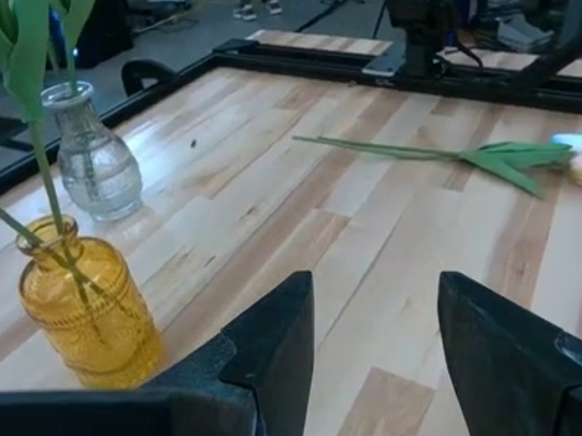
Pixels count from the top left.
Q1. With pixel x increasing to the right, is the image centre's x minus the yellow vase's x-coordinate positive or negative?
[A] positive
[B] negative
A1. A

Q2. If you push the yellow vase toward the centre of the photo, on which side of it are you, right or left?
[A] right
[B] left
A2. B

